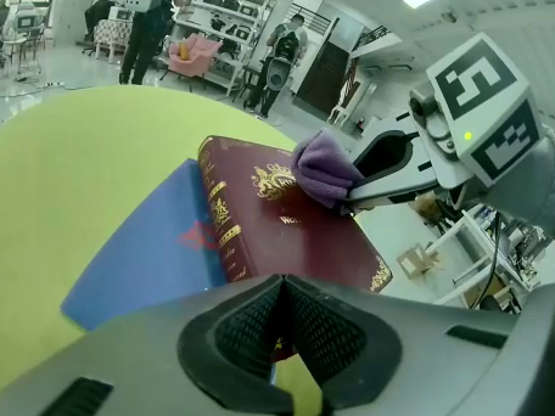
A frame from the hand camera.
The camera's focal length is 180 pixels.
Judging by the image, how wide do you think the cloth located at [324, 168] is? Something like 0.058 m.
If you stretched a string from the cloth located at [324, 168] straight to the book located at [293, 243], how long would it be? Approximately 0.084 m.
